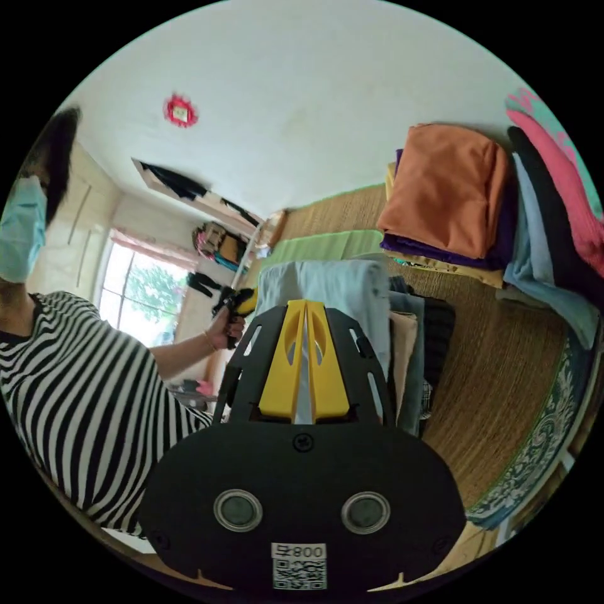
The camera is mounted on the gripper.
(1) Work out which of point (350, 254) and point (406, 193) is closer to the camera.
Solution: point (406, 193)
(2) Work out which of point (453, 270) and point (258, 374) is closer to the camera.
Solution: point (258, 374)
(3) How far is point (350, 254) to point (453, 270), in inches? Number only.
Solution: 10.4
